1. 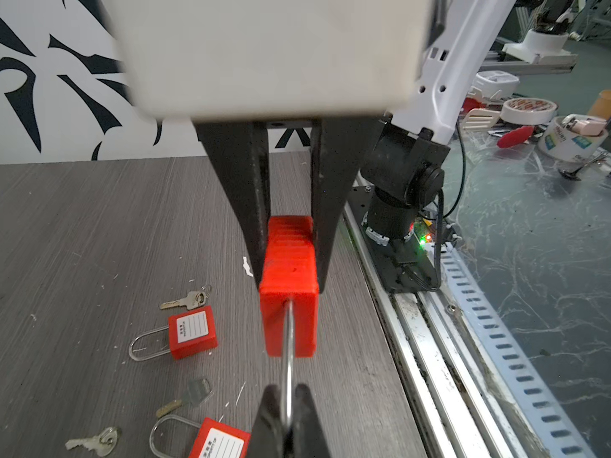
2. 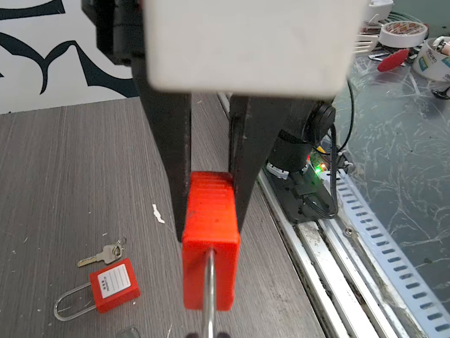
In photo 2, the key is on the left.
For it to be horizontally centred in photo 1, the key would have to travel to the right.
